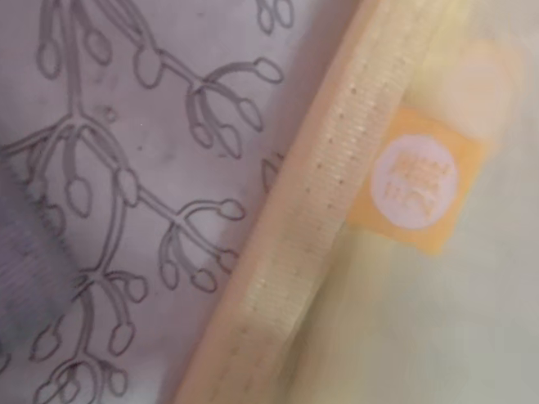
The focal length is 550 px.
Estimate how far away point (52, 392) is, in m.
0.087
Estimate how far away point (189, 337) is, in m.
0.095
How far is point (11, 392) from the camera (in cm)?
8.4
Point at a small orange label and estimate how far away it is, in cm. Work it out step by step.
Pixel: (422, 175)
Edges: (393, 238), (445, 126)
Size in the image = sqrt((445 - 393)^2 + (238 - 126)^2) = 123 px
Real size: about 2.3 cm
Depth = focal length * real size / size in the image = 550 * 2.3 / 123 = 10.3 cm
